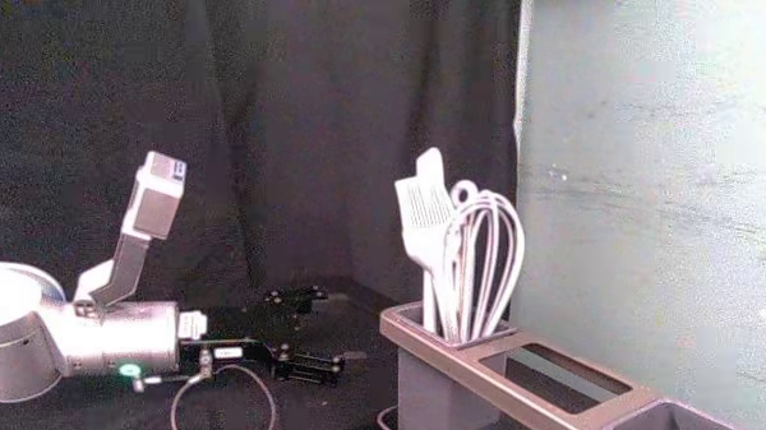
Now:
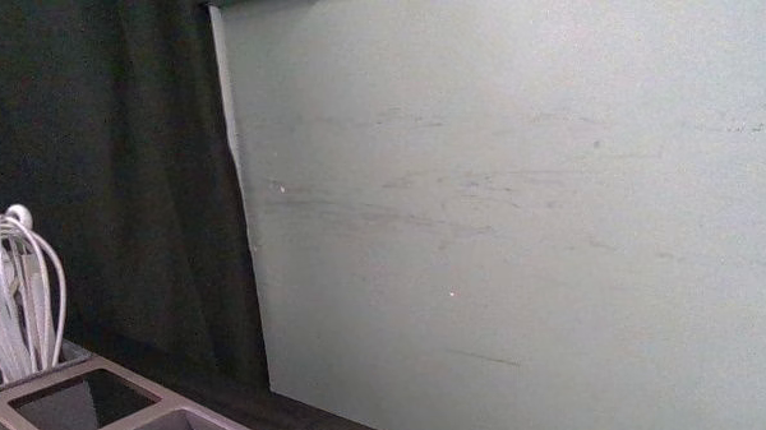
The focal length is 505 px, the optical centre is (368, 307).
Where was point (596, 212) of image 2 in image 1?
out of view
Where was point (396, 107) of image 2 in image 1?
[736, 95]
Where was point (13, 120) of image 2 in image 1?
[336, 102]
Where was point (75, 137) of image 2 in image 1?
[380, 118]
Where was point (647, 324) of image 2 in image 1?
out of view
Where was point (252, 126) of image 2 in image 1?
[540, 113]
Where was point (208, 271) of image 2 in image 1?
hidden
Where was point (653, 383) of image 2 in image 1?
out of view
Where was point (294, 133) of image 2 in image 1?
[591, 121]
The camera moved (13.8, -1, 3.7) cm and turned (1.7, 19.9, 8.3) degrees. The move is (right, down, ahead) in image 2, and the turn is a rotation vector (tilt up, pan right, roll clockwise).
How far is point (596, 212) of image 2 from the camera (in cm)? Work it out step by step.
Match in image 1: out of view, so can't triangulate
Estimated depth ~ 59.2 cm
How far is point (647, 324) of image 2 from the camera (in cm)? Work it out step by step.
Match in image 1: out of view, so can't triangulate
Estimated depth ~ 59.7 cm
